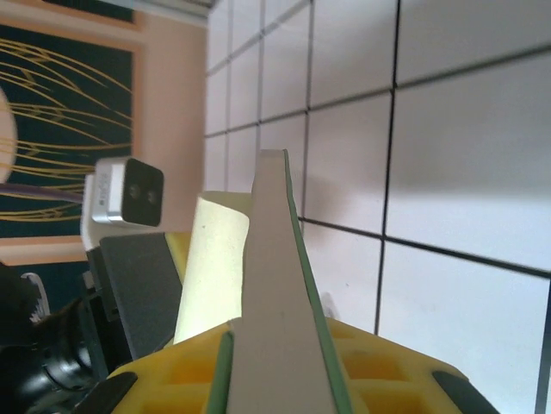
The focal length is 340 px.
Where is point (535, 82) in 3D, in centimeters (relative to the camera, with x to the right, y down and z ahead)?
(11.8, -5.8, 15.3)

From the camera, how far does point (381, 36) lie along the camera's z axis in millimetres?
232

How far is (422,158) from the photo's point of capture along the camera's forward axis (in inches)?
8.12

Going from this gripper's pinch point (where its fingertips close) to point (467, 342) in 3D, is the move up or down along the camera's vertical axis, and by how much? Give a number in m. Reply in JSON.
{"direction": "down", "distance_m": 0.037}

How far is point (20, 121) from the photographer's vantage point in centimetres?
49.8

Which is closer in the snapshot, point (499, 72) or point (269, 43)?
point (499, 72)

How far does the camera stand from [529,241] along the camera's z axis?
0.513 ft

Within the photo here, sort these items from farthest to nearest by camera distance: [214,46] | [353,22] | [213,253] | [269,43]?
[214,46]
[269,43]
[353,22]
[213,253]

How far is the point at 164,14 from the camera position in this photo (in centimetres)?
55.5

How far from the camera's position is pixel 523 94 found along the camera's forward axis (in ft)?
0.52

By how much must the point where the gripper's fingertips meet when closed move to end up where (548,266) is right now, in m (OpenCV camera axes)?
(0.120, -0.009, 0.057)

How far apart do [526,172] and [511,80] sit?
0.147ft

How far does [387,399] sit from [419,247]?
16.8 cm

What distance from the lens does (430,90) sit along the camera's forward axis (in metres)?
0.20

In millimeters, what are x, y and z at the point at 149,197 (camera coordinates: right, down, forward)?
(-85, -9, 228)

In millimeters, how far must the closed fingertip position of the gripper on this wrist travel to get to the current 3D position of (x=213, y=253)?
44

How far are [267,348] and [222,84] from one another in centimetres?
49.0

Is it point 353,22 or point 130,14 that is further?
point 130,14

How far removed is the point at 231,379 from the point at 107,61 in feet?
1.99

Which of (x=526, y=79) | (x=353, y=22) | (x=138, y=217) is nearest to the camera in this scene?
(x=526, y=79)

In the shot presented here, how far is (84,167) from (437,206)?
0.53 meters

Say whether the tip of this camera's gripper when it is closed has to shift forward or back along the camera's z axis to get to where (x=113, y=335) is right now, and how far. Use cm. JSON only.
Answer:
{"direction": "forward", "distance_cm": 6.5}

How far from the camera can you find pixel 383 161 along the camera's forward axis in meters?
0.23

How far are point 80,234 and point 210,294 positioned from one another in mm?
520

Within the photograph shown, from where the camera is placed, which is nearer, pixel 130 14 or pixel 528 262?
pixel 528 262

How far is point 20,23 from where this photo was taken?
19.01 inches

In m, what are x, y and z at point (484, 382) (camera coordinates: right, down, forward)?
(0.109, 0.089, 0.175)
